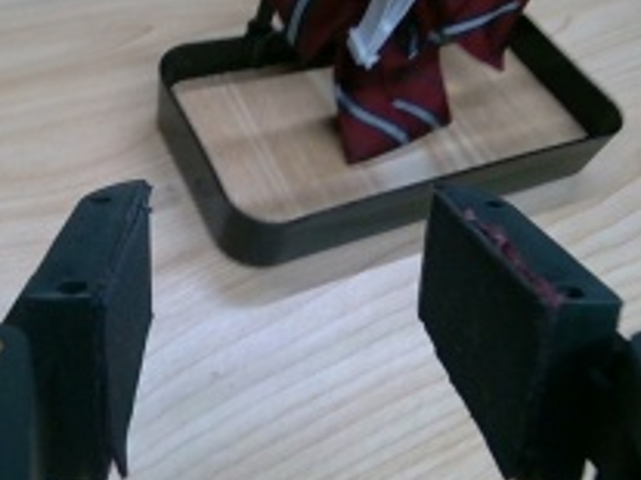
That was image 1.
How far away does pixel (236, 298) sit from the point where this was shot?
approx. 24.8 centimeters

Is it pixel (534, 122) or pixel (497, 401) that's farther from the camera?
pixel (534, 122)

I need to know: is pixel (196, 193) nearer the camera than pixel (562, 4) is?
yes

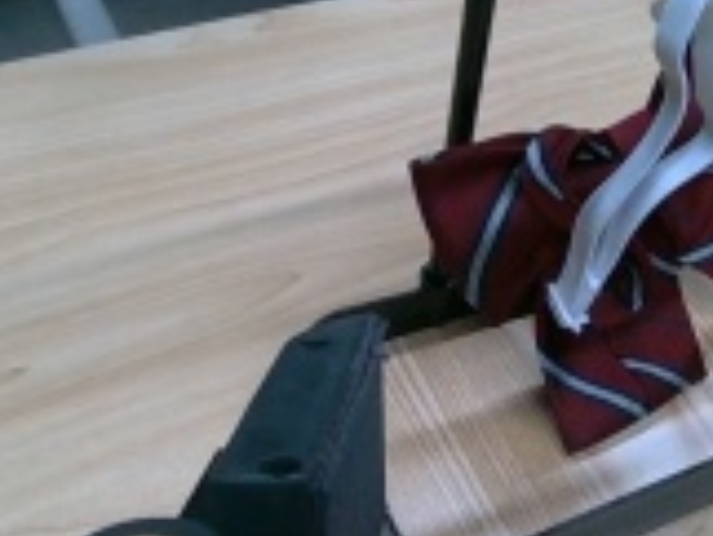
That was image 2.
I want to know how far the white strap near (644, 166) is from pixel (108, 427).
approx. 18.3 centimeters

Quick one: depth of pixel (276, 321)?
approx. 34.5 centimeters

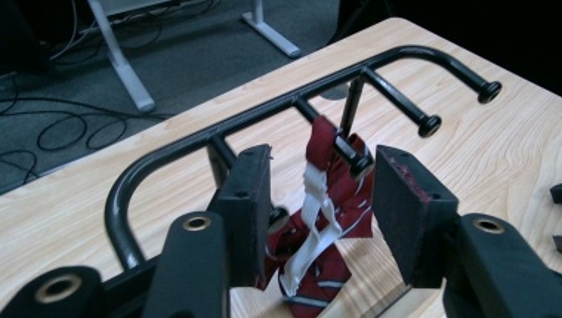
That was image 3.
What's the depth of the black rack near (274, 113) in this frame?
approx. 15.2 centimeters

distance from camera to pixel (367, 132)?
approx. 40.0 centimeters

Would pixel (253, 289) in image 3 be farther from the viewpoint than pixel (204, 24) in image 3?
no

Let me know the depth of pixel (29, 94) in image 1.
approx. 27.5 centimeters

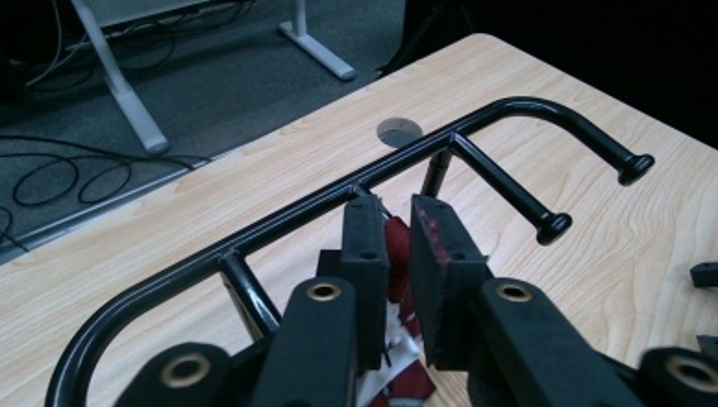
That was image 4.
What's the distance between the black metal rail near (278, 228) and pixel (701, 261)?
approx. 39.1 centimeters

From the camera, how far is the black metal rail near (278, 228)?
approx. 11.9 centimeters

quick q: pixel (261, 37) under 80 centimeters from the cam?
no

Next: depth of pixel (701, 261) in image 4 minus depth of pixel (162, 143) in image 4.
approx. -91.8 centimeters

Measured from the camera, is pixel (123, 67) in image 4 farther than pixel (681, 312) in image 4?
yes

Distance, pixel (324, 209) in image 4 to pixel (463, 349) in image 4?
approx. 6.0 centimeters

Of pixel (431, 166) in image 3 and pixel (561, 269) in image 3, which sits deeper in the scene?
pixel (431, 166) in image 3

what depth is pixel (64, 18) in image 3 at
approx. 152.6 centimeters

